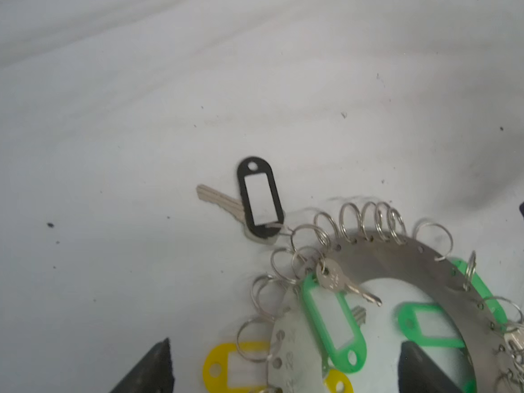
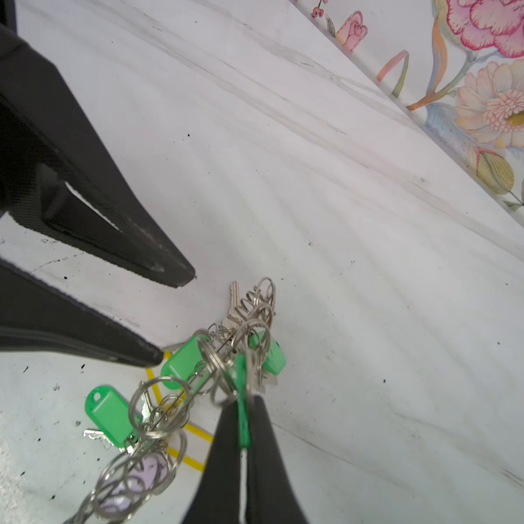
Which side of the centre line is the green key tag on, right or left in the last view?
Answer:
left
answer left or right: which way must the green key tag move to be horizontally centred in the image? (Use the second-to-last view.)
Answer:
left
